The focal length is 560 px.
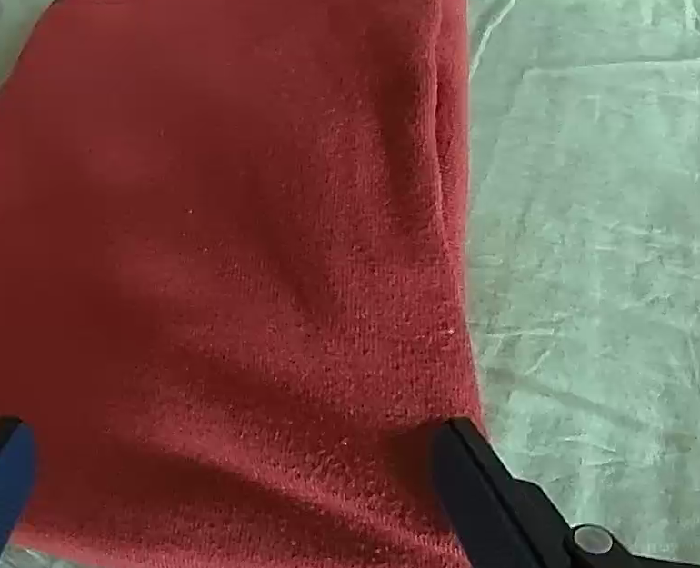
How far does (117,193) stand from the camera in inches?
8.05

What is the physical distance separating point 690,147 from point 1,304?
0.33 metres

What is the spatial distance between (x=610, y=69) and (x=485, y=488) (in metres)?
0.26

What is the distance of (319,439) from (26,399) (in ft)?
0.34

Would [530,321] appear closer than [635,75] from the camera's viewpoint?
Yes

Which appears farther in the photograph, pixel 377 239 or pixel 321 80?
pixel 321 80

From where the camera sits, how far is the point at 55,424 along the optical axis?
0.541 feet

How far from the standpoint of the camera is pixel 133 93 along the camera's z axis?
0.23m

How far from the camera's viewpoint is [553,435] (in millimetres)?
193

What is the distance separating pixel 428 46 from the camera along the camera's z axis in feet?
0.72

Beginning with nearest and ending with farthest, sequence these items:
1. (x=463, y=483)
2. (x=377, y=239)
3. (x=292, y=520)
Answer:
(x=463, y=483)
(x=292, y=520)
(x=377, y=239)

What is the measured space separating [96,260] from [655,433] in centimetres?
22.2

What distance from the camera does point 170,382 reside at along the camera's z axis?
0.561 ft

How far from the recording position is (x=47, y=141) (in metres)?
0.22

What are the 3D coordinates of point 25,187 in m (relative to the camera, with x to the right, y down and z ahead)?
(-0.140, -0.043, 0.212)

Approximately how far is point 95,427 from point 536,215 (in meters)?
0.19

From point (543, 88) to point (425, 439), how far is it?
19.4 cm

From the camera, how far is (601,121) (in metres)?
0.26

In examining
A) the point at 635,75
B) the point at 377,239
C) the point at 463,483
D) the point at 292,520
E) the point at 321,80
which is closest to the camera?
the point at 463,483

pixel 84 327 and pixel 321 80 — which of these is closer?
pixel 84 327

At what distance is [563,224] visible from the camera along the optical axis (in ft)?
0.76

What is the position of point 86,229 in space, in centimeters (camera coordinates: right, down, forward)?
(-10.0, -2.1, 19.7)

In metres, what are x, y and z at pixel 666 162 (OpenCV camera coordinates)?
(0.161, -0.058, 0.243)
